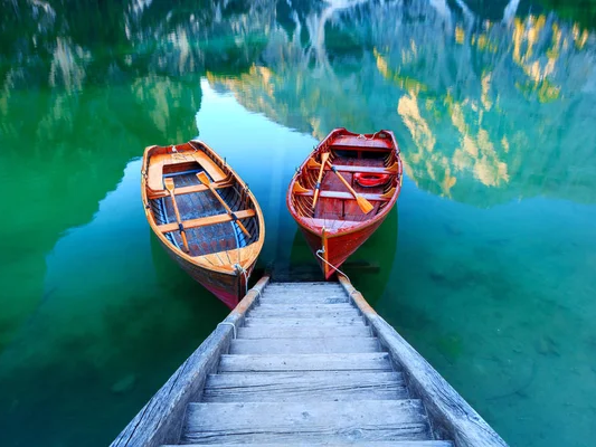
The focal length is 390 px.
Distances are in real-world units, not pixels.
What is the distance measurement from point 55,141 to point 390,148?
14619 mm

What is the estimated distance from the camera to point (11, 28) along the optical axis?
43997 mm

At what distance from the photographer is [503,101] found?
24.5 metres

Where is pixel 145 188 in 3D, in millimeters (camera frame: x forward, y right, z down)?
(9230, -3568, -827)

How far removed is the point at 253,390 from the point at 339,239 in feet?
14.9

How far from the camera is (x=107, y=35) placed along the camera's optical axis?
144 ft

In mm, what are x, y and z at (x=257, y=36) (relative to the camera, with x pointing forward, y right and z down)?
(46212, -4739, -22172)

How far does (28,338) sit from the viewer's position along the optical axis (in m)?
7.22

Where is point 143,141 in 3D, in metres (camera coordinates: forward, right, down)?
(17.64, -6.92, -3.69)

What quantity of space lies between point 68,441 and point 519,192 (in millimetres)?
13203

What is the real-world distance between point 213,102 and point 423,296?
2002 cm

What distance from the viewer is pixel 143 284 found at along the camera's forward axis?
8.62 meters

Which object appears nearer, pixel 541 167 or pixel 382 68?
pixel 541 167

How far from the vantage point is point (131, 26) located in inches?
1938

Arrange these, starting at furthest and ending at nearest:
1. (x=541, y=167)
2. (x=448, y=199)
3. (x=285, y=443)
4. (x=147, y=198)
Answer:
(x=541, y=167) → (x=448, y=199) → (x=147, y=198) → (x=285, y=443)

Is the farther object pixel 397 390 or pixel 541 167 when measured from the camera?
pixel 541 167

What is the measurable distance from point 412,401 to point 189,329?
216 inches

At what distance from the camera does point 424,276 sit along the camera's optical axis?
8.70m

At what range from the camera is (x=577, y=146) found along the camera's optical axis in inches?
655

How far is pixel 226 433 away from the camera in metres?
2.62

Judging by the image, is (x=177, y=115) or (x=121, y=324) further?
(x=177, y=115)

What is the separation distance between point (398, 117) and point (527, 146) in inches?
321

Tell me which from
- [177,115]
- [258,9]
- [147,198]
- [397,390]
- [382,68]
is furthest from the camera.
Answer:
[258,9]
